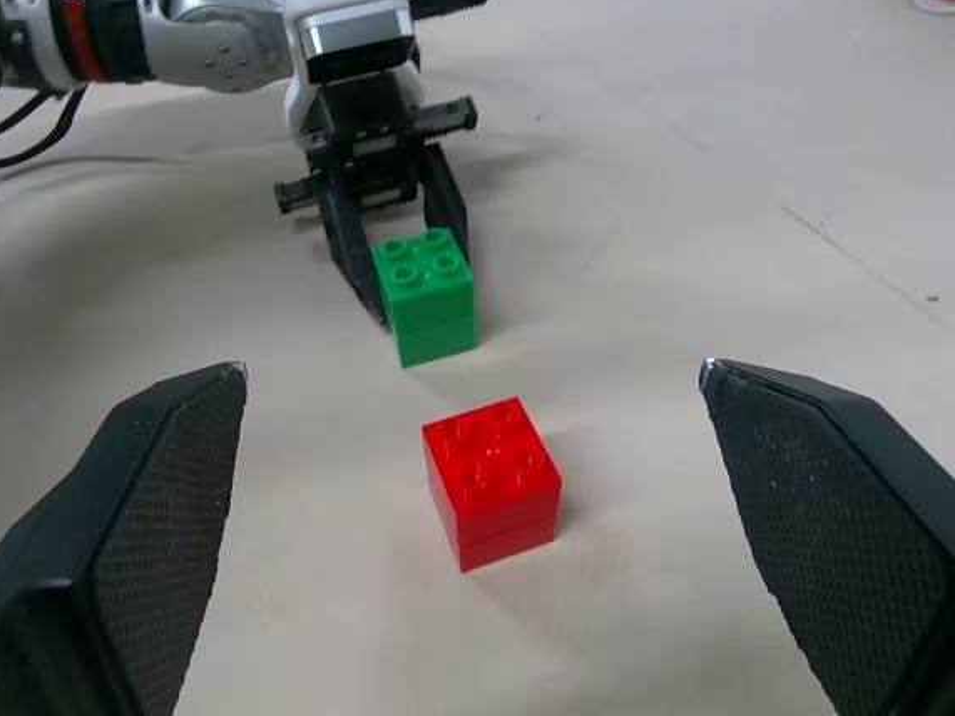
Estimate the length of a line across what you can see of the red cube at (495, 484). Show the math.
Actual span ≈ 4.4 cm
Endpoints: (470, 411), (518, 551)
Span in the image = √((518 − 470)² + (551 − 411)²) = 148 px
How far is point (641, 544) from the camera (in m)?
0.195
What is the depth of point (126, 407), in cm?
7.6
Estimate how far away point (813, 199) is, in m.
0.305
